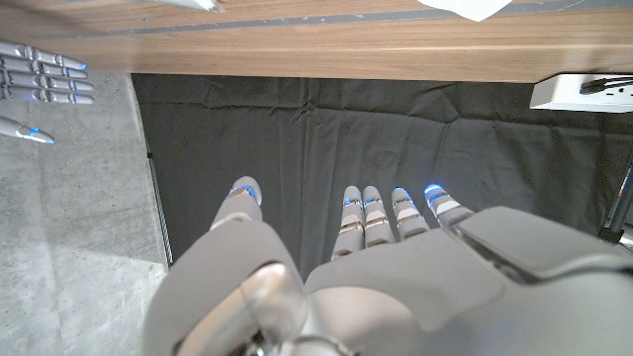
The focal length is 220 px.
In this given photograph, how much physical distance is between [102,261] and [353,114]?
3.820 ft

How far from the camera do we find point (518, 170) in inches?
21.25

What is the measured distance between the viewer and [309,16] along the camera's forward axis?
11.55 inches

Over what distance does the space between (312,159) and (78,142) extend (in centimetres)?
86.1

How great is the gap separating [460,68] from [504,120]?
0.225m

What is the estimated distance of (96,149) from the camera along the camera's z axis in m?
0.852

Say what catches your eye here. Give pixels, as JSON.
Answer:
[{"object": "paper", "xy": [465, 8]}]

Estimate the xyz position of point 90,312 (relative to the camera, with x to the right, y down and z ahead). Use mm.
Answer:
(-951, 477, 918)

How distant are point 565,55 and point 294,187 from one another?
663 millimetres

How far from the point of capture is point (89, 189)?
2.795 ft

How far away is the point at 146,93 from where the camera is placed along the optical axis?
93.8cm

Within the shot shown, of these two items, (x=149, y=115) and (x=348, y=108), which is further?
(x=149, y=115)

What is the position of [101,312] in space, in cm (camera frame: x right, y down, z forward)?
(-94.3, 49.7, 95.6)

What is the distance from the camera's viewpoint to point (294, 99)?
69.7cm

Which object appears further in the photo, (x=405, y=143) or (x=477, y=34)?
(x=405, y=143)

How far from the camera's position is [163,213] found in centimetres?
108.5

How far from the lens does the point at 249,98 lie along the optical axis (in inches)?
29.51
